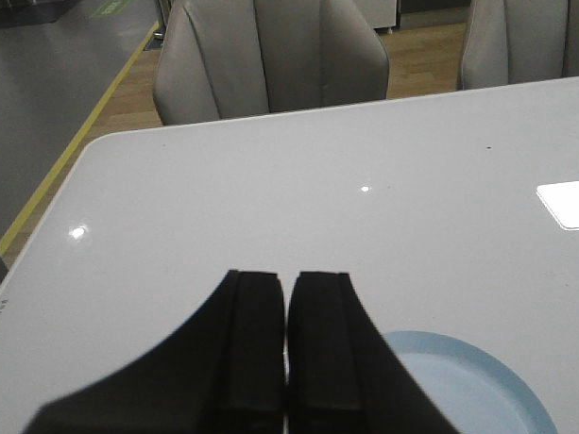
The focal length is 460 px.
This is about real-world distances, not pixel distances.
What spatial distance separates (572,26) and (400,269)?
2.377 ft

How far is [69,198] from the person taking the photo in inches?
26.31

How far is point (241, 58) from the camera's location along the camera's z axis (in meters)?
0.984

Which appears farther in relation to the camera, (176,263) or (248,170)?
(248,170)

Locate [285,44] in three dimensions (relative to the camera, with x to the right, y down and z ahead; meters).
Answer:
(-0.008, -0.369, 0.980)

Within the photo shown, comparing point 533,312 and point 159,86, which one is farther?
point 159,86

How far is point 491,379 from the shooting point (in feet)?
1.278

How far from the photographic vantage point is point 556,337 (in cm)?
41.3

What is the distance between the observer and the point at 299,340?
8.7 cm

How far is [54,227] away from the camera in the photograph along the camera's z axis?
61.9 centimetres

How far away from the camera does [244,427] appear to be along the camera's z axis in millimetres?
72

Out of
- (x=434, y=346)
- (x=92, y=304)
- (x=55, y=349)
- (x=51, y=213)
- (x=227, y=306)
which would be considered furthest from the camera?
(x=51, y=213)

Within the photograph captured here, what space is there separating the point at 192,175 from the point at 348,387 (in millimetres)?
629

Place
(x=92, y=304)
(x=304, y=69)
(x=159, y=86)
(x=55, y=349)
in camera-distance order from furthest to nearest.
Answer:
1. (x=304, y=69)
2. (x=159, y=86)
3. (x=92, y=304)
4. (x=55, y=349)

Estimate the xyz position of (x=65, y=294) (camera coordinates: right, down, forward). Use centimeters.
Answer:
(-24.8, 8.6, 52.1)

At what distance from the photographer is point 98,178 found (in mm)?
700

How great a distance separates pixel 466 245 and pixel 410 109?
32.1 centimetres

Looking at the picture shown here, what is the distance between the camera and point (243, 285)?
0.106 m

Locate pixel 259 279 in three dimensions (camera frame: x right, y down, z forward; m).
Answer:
(-0.007, 0.015, 0.109)

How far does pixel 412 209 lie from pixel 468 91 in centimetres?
33.0

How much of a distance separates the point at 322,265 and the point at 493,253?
18.1 cm

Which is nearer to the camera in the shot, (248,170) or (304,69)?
(248,170)

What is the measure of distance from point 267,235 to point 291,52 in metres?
0.569
